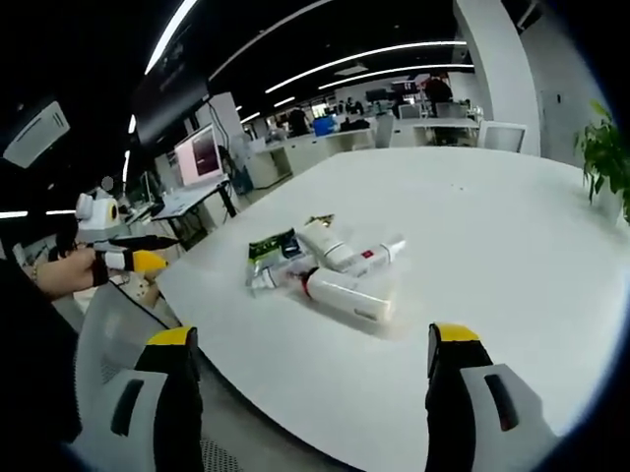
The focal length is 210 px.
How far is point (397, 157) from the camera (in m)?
0.817
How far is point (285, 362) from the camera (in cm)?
22.2
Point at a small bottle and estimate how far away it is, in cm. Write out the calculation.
Position in the image: (320, 238)
Edge pixels: (315, 252), (334, 233)
Size in pixels = sqrt((334 - 315)**2 + (252 - 233)**2) = 27 px
True size ~ 5.1 cm
Depth = focal length * true size / size in pixels = 210 * 5.1 / 27 = 39.7 cm
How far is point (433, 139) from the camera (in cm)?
247.9
